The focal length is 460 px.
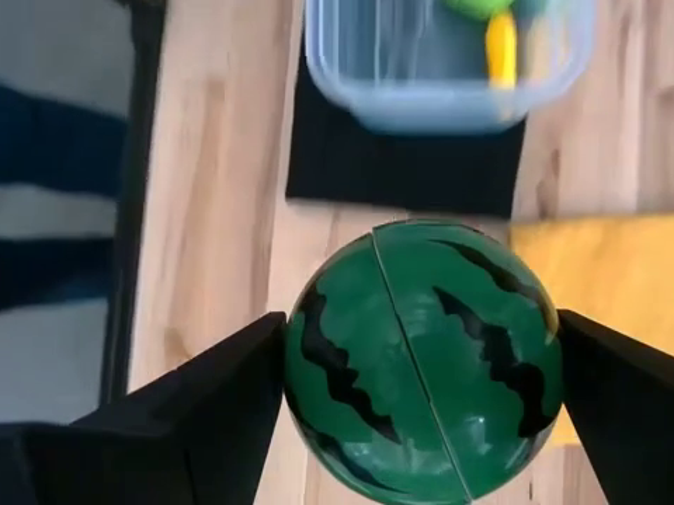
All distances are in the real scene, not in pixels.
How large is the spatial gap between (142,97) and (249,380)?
0.991 ft

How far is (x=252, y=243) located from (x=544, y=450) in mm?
213

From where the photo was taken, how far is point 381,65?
0.929ft

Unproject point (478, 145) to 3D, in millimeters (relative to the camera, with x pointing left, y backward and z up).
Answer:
(-84, -262, 63)

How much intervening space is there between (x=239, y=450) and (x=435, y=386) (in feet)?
0.118

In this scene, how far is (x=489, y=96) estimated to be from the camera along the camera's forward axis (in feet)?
0.613

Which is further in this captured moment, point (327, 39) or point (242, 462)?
point (327, 39)

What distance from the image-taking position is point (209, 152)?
0.310 metres

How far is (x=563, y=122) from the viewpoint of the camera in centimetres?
26.0

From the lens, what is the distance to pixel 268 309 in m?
0.290

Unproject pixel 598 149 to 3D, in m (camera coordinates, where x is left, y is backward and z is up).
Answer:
(-0.154, -0.254, 0.061)

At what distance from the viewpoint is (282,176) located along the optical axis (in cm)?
29.5

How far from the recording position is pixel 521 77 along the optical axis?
26.1 cm

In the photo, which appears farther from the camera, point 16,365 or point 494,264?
point 16,365

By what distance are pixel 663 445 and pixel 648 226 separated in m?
0.213

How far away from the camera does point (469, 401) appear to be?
0.250 ft

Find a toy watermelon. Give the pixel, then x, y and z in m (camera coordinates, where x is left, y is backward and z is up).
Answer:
(423,357), at (-0.015, -0.078, -0.018)

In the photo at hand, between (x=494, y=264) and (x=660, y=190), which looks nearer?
(x=494, y=264)
